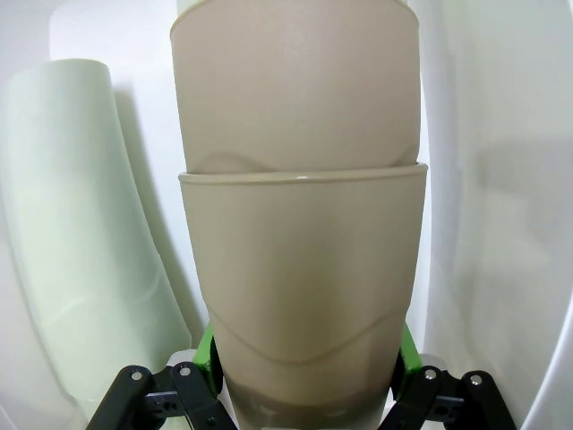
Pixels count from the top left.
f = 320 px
depth to point (381, 297) ... 0.071 metres
range to point (376, 332) ... 0.075 metres
which nearer point (200, 45) or point (420, 388) ... point (200, 45)
